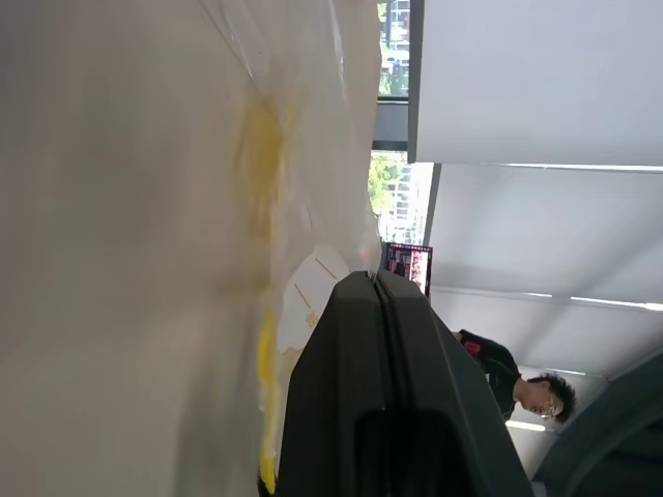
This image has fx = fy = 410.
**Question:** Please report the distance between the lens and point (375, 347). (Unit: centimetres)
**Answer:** 6.7 cm

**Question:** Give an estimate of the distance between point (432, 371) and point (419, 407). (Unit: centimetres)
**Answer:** 0.6 cm

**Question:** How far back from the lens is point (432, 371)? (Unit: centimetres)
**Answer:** 6.1 cm

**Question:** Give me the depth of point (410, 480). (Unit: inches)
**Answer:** 2.4 in

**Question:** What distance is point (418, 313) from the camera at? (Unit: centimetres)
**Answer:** 7.1 cm

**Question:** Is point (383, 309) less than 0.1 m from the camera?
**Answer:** yes

